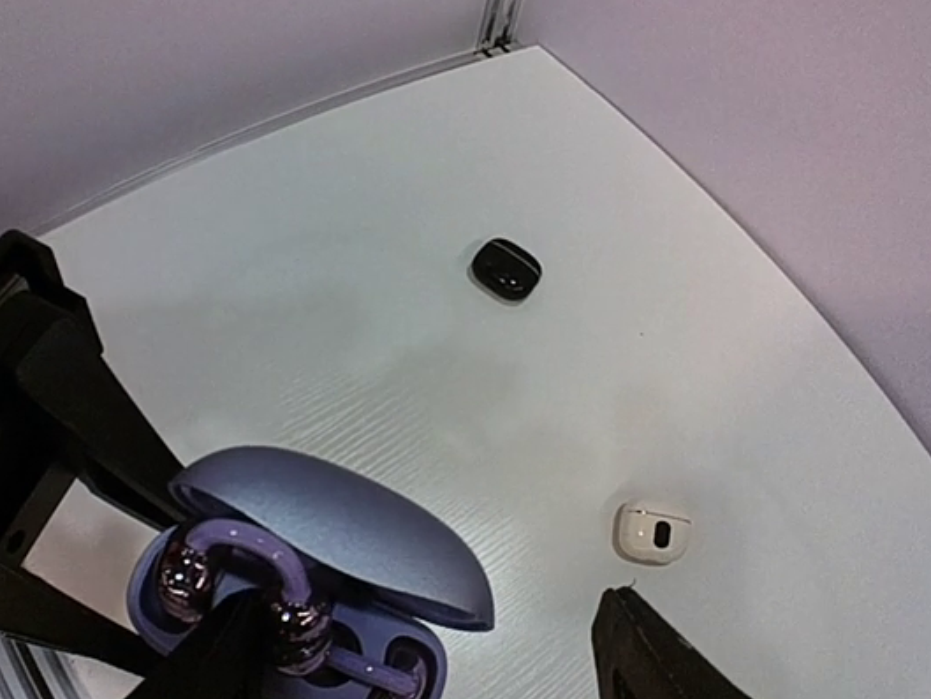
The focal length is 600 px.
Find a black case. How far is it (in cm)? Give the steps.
Position in the image: (505, 268)
Opposite edges: (477, 251), (534, 289)
Span in pixels = √((534 − 477)² + (289 − 251)²) = 69 px
Actual span ≈ 5.5 cm
Distance = focal length × actual span ÷ span in pixels = 600 × 5.5 ÷ 69 = 47.8 cm
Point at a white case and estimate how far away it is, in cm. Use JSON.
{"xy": [653, 530], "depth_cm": 36.9}
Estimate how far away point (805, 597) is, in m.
0.372
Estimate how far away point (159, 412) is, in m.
0.394
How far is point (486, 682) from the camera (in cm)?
32.9
